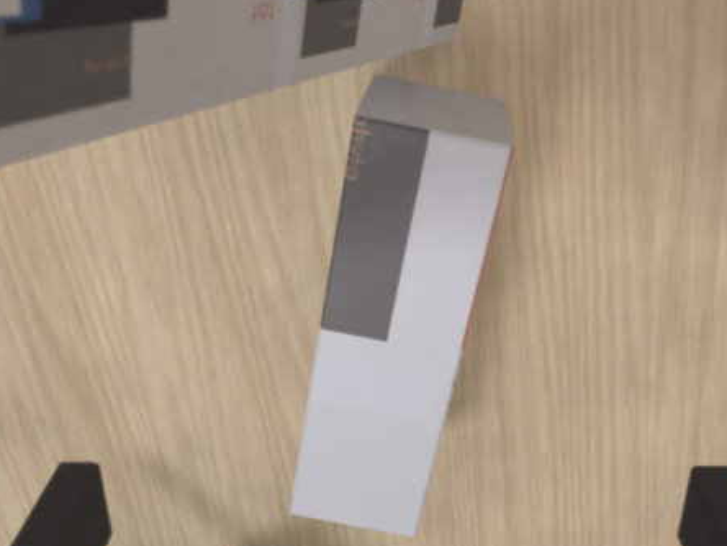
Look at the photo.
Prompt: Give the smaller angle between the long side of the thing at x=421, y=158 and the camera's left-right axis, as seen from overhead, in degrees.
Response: 81

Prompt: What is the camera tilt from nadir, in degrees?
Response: 28

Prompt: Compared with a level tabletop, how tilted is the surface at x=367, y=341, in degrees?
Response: 0

